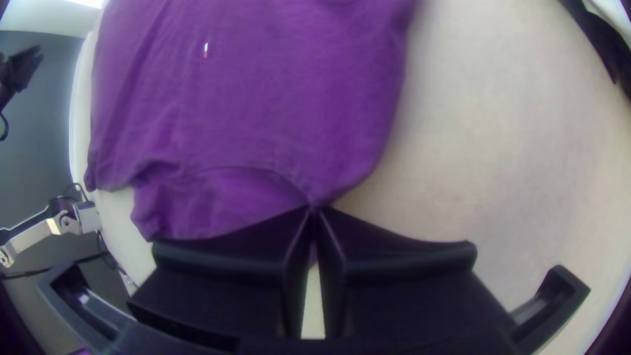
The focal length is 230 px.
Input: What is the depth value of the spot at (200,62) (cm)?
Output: 15.3 centimeters
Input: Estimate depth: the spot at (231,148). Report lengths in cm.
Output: 14.5 centimeters
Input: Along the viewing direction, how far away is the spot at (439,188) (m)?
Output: 0.100 meters
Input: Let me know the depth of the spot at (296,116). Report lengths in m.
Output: 0.128 meters
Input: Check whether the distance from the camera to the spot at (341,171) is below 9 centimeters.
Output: No
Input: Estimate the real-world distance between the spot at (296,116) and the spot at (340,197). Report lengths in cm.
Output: 5.2 centimeters
